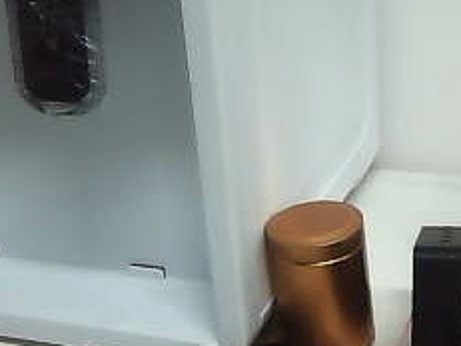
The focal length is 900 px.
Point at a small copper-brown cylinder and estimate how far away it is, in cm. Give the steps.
Position in the image: (314, 241)
Endpoints: (271, 288), (366, 278)
Size in the image = √((366 − 271)² + (288 − 278)²) = 96 px
Actual size ≈ 4.5 cm
Distance = focal length × actual size / size in the image = 900 × 4.5 / 96 = 42.2 cm
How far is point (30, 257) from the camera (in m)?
0.488
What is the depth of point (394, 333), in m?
0.453
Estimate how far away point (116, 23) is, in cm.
39.9
